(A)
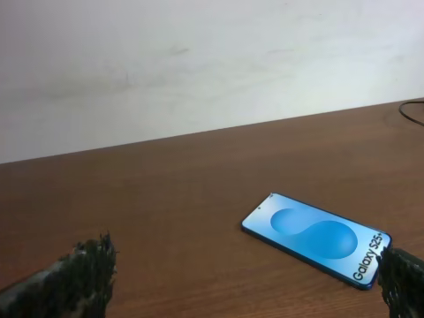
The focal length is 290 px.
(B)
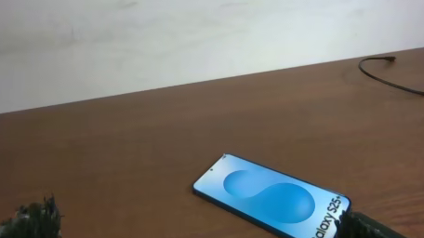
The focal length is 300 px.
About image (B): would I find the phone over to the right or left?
Right.
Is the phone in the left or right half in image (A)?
Right.
